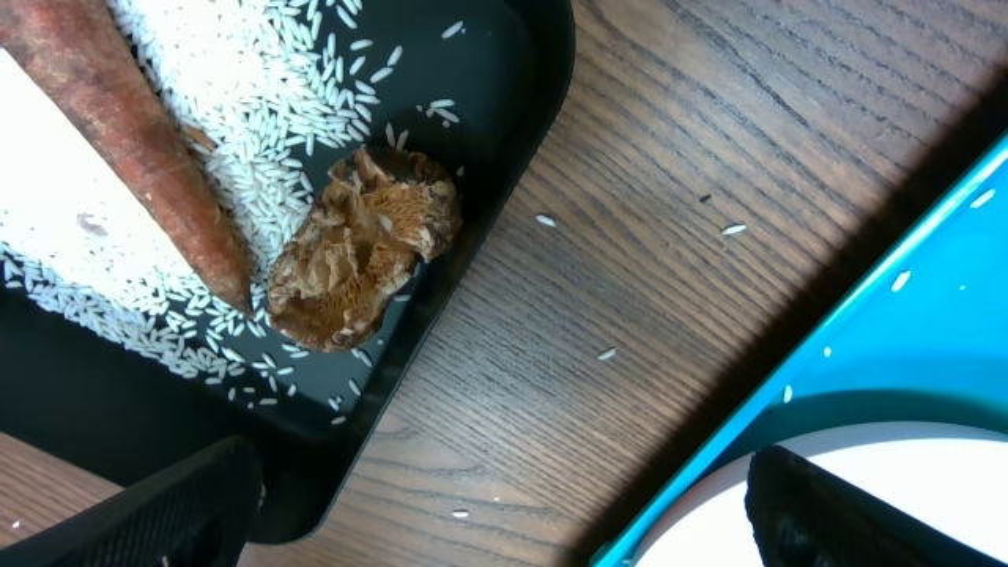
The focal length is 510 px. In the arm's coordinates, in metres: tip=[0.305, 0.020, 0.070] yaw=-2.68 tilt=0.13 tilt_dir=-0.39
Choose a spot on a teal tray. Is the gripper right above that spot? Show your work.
Teal tray: at (901, 359)
Where the gripper would land: (523, 304)
Gap right in the picture ≈ 0.119 m
Gap up in the picture ≈ -0.011 m
Picture right, in the arm's axes = (cos(yaw), sin(yaw)) = (cos(-2.68), sin(-2.68)) = (-0.895, -0.445)
Picture up, in the arm's axes = (-sin(yaw), cos(yaw)) = (0.445, -0.895)
Move = gap right · picture right + gap up · picture up = 0.119 · (-0.895, -0.445) + (-0.011) · (0.445, -0.895) = (-0.111, -0.043) m
Goal = tip + move = (0.305, 0.020) + (-0.111, -0.043) = (0.194, -0.023) m
Distance to move = √((-0.111)² + (-0.043)²) = 0.119 m
Lined up (within 0.02 m)? 0.119 ≥ 0.02, so no
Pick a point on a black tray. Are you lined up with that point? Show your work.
Black tray: at (96, 403)
Where the gripper would land: (523, 304)
Gap right in the picture ≈ -0.144 m
Gap up in the picture ≈ -0.034 m
Picture right, in the arm's axes = (cos(yaw), sin(yaw)) = (cos(-2.68), sin(-2.68)) = (-0.895, -0.445)
Picture up, in the arm's axes = (-sin(yaw), cos(yaw)) = (0.445, -0.895)
Move = gap right · picture right + gap up · picture up = -0.144 · (-0.895, -0.445) + (-0.034) · (0.445, -0.895) = (0.114, 0.095) m
Goal = tip + move = (0.305, 0.020) + (0.114, 0.095) = (0.419, 0.115) m
Distance to move = √(0.114² + 0.095²) = 0.148 m
Lined up (within 0.02 m)? 0.148 ≥ 0.02, so no
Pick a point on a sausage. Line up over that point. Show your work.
Sausage: at (60, 38)
Where the gripper would land: (523, 304)
Gap right in the picture ≈ -0.116 m
Gap up in the picture ≈ 0.078 m
Picture right, in the arm's axes = (cos(yaw), sin(yaw)) = (cos(-2.68), sin(-2.68)) = (-0.895, -0.445)
Picture up, in the arm's axes = (-sin(yaw), cos(yaw)) = (0.445, -0.895)
Move = gap right · picture right + gap up · picture up = -0.116 · (-0.895, -0.445) + 0.078 · (0.445, -0.895) = (0.139, -0.018) m
Goal = tip + move = (0.305, 0.020) + (0.139, -0.018) = (0.444, 0.002) m
Distance to move = √(0.139² + (-0.018)²) = 0.140 m
Lined up before the move (within 0.02 m)? 0.140 ≥ 0.02, so no
